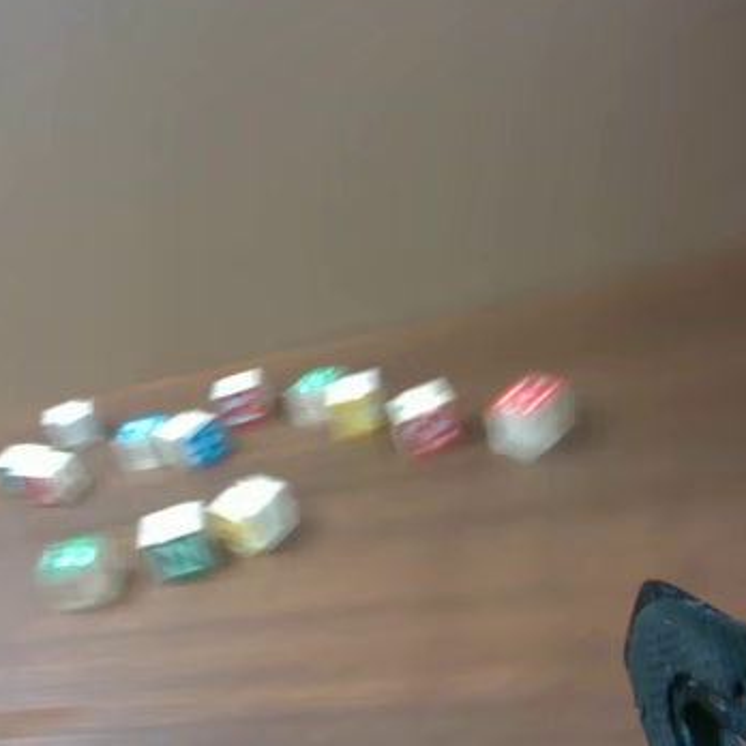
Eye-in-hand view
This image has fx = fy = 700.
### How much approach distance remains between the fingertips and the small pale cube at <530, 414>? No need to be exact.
27 centimetres

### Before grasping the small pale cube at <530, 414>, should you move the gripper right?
Yes

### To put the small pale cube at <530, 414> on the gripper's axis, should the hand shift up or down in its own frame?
Down

